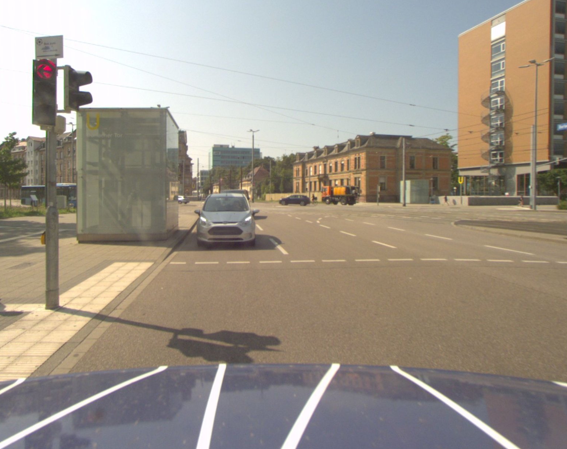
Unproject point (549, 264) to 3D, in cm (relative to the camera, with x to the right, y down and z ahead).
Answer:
(573, 83, 877)

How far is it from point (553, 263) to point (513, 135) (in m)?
77.1

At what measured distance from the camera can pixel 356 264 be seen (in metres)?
7.92

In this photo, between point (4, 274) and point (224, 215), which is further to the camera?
point (224, 215)

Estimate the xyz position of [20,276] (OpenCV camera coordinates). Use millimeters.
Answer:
(-5432, 1112, 6122)

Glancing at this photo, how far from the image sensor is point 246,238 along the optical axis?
983 cm

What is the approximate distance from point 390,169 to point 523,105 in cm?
2671

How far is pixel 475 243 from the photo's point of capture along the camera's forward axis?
1239 cm

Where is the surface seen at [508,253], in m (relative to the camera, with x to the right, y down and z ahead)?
(5.89, 0.71, 10.47)

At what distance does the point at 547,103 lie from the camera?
67.9 m

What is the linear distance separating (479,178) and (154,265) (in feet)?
246

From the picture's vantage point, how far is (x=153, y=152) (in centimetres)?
964

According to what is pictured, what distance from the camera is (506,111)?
244 ft

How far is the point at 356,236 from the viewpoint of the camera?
13.1 meters

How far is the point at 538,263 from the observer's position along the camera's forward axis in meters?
8.91

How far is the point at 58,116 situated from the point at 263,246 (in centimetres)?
733

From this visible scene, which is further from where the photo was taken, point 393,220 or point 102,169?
point 393,220

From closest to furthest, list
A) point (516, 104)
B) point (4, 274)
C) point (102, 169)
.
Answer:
point (4, 274) < point (102, 169) < point (516, 104)

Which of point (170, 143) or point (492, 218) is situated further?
point (492, 218)

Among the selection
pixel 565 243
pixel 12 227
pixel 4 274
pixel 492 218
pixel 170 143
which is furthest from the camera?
pixel 492 218

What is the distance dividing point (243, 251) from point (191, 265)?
2.09m

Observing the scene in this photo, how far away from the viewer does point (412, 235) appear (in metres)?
14.2

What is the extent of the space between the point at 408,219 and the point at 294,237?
1386cm
